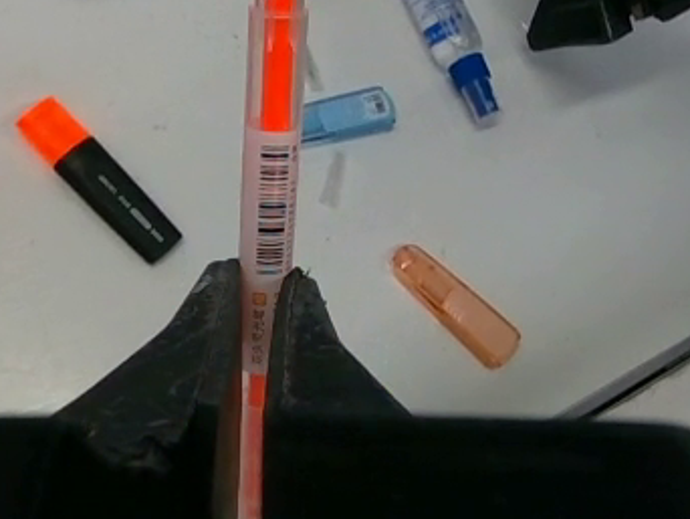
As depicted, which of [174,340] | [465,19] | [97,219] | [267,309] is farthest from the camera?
[465,19]

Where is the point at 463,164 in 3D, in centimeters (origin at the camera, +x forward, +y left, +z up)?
(48.9, -7.2, 5.9)

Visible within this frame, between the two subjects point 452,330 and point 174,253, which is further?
point 452,330

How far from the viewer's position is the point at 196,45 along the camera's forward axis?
18.04 inches

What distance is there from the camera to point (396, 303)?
0.450 meters

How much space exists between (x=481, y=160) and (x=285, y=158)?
0.382 m

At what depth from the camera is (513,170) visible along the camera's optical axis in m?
0.499

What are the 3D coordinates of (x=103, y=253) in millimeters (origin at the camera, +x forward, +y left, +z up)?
(409, 126, 3)

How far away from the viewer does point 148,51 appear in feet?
1.470

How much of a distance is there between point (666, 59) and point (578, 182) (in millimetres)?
132

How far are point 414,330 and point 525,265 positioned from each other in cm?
8.5

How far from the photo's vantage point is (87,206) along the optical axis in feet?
1.355

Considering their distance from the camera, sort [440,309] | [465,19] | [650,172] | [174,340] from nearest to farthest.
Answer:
[174,340]
[440,309]
[465,19]
[650,172]

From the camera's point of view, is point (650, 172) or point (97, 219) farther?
point (650, 172)

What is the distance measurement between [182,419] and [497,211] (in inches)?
16.77

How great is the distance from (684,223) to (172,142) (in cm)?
33.2

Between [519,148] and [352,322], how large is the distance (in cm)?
16.2

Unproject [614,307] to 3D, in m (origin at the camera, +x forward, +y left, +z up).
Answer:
(0.493, -0.162, -0.029)

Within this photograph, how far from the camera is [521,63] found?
0.524m

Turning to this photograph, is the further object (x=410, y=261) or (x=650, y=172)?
(x=650, y=172)

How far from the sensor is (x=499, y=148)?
0.500 metres

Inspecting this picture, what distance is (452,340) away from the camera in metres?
0.454

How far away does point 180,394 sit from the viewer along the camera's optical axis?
0.282 ft
